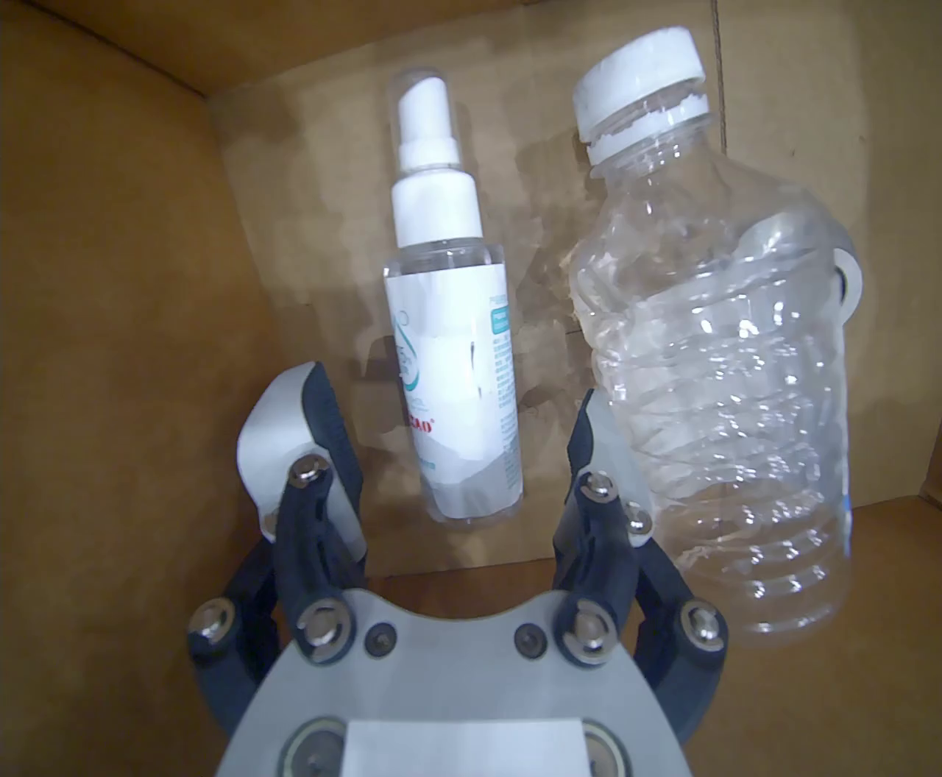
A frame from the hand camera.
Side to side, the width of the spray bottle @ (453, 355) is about 3.5 centimeters.
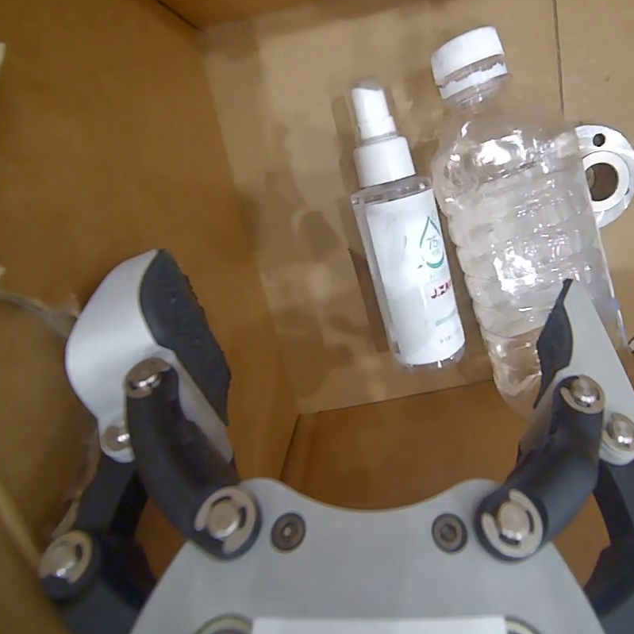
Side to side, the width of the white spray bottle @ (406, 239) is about 3.7 centimeters.
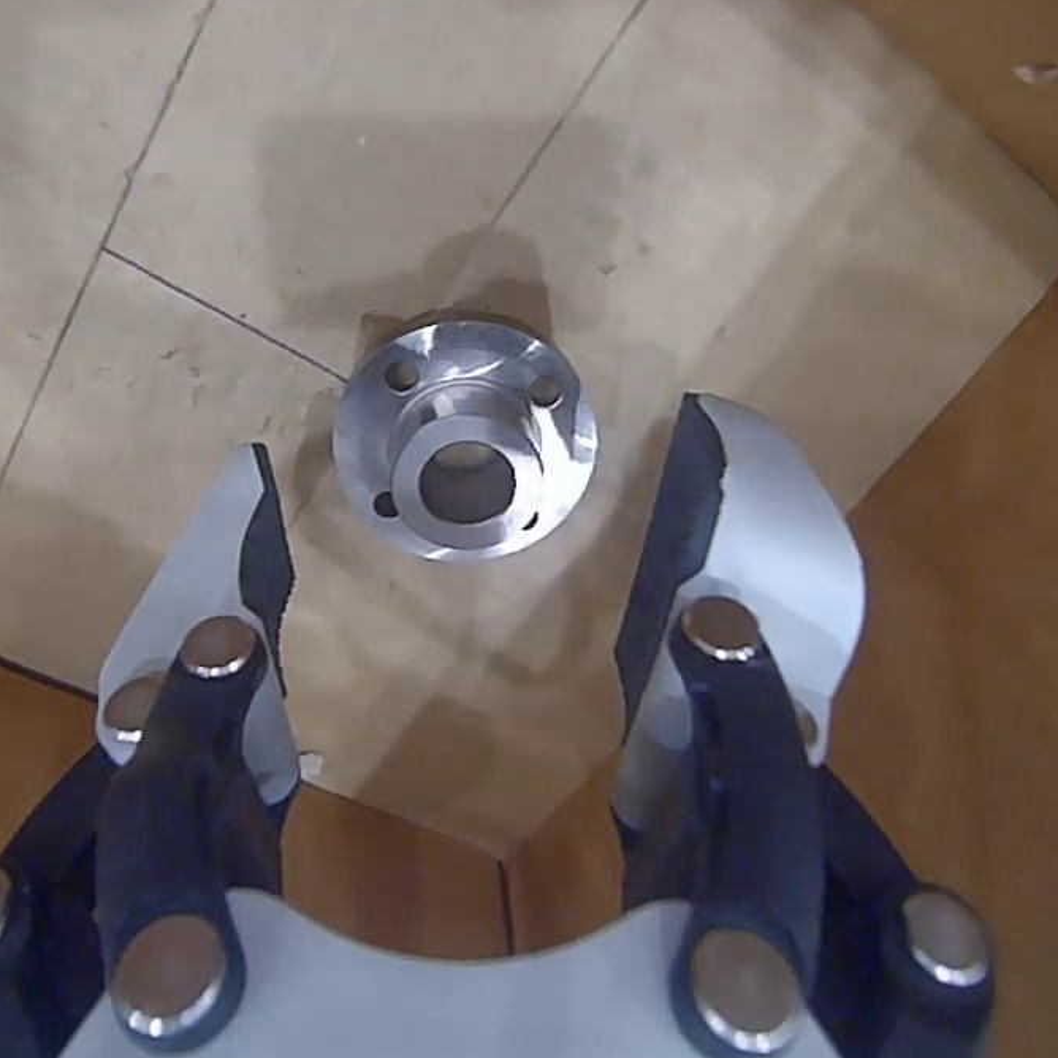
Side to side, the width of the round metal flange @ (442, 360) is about 5.4 centimeters.
